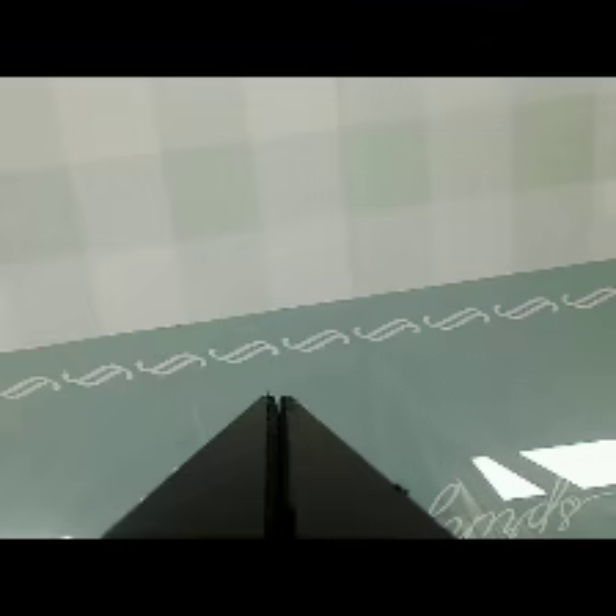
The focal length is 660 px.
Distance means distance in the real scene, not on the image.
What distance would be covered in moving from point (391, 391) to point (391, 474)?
47 millimetres

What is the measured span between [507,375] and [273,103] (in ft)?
0.587

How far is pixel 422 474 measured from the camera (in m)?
0.350

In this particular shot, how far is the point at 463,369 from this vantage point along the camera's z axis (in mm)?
336

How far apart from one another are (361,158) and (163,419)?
0.157m

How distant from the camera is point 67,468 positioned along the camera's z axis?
328 mm

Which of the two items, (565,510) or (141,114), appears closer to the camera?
(141,114)

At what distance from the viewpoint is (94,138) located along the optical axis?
0.934 ft

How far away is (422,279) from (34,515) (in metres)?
0.227

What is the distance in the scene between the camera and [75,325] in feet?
1.009

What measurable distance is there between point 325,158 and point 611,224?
5.70 inches

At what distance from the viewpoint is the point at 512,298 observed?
32.7 cm

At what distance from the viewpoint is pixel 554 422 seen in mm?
350

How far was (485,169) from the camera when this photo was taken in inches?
12.06

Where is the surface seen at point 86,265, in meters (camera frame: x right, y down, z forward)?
(-0.091, -0.024, 0.300)

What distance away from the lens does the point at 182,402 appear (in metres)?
0.324

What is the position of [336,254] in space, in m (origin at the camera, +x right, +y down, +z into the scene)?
(0.024, -0.030, 0.311)

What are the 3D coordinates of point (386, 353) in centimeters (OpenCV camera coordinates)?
(4.9, 1.7, 32.9)

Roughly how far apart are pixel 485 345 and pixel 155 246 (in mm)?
170

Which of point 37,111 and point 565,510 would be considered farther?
point 565,510
